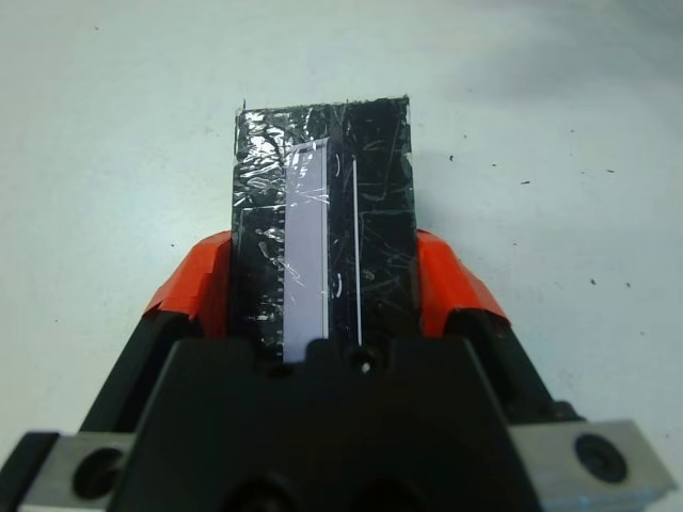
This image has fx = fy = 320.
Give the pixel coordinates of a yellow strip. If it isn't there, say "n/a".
n/a
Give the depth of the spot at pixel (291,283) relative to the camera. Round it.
about 0.10 m
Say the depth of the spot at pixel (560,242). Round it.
about 0.12 m
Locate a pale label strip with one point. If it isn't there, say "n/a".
(307,245)
